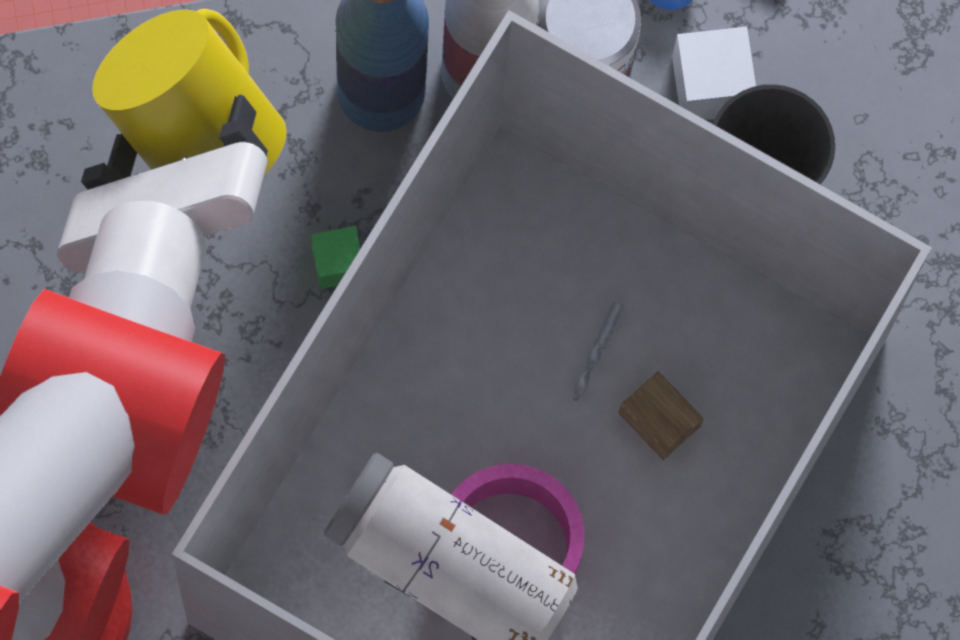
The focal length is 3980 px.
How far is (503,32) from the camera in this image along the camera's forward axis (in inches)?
97.01

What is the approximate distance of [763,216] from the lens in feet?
8.337

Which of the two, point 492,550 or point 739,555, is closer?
point 492,550

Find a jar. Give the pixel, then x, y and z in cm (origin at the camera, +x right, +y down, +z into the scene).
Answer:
(449, 556), at (-1.9, 14.4, 242.3)

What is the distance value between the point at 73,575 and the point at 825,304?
0.541 metres

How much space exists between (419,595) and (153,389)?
0.242 metres

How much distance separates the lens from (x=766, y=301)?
2.649 metres

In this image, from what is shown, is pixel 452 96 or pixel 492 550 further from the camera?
pixel 452 96

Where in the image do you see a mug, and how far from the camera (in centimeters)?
[181,88], 246.2 centimeters

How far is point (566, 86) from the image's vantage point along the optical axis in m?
2.523

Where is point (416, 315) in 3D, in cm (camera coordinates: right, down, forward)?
(-4.2, -0.3, 264.0)

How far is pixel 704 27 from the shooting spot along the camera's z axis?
8.864 ft

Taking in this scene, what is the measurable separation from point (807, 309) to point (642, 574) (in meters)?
0.212

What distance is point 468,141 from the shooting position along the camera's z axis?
2.572 meters

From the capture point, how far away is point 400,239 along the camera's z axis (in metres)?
2.523

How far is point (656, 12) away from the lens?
2.704 m

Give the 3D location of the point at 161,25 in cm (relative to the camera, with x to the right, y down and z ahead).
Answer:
(-20.1, -18.6, 251.5)

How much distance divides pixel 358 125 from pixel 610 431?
27.0 cm
